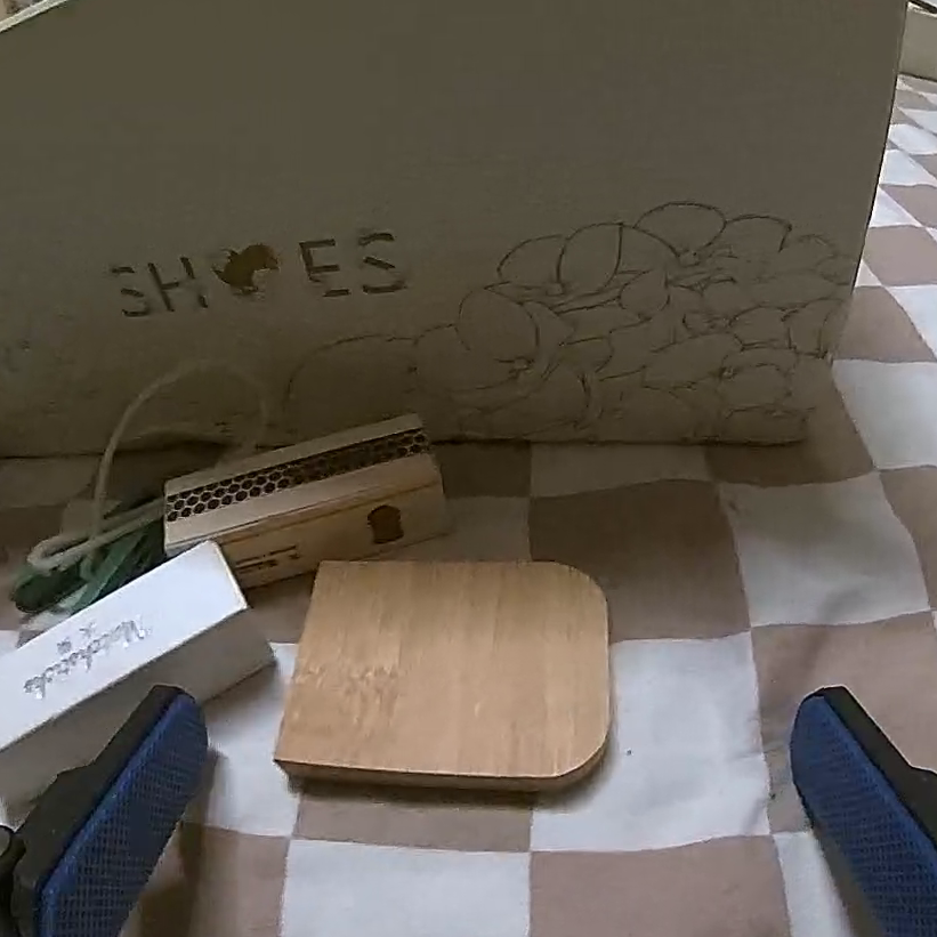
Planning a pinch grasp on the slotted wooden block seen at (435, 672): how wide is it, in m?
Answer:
Just about 0.054 meters.
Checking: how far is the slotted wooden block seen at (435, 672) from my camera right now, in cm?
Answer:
Roughly 11.5 centimeters from the viewpoint.
